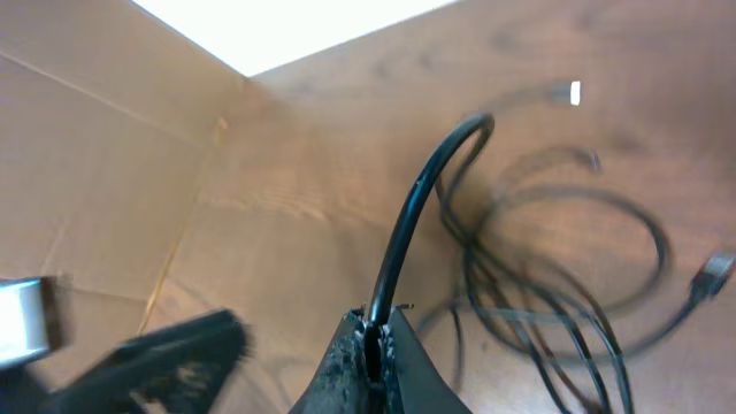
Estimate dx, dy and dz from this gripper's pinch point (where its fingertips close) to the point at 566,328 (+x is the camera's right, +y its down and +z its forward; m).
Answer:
(0.163, 0.064, 0.204)

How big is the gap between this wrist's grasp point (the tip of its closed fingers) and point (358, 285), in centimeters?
37.1

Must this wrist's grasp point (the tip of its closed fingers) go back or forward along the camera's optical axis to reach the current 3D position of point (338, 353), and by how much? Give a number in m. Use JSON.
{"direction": "back", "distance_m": 0.020}

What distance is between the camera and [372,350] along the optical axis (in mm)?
77

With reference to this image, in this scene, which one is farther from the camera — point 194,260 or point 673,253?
point 194,260

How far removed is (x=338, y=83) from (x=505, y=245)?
1.408 ft

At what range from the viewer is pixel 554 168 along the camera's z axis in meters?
0.35

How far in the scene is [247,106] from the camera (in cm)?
88.7

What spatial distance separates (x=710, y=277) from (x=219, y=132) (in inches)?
36.50

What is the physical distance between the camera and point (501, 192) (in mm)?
376

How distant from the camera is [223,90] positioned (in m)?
0.92

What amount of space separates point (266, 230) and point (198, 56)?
0.51 meters

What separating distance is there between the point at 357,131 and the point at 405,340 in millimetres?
513

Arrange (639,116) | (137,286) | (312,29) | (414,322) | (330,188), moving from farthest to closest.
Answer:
(137,286) → (312,29) → (330,188) → (414,322) → (639,116)

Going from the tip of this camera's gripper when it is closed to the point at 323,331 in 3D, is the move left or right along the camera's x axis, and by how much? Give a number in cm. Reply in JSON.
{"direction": "left", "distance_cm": 5.1}

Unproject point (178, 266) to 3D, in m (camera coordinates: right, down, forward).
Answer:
(-0.414, 0.136, 0.829)

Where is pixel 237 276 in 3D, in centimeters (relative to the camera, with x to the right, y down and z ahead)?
(-22.2, 12.5, 65.2)

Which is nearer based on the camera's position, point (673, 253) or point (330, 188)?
point (673, 253)

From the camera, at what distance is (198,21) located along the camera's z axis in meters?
0.78

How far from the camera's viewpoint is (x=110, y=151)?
77.6 centimetres

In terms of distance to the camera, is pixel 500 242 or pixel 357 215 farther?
pixel 357 215

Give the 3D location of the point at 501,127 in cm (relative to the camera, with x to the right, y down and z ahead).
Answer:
(14.9, -8.5, 40.2)

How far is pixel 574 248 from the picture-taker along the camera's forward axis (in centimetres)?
31.4

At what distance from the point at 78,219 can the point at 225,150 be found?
0.33m

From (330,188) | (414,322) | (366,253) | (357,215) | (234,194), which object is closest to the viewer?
(414,322)

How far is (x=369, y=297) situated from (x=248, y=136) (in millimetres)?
528

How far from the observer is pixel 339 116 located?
2.015 feet
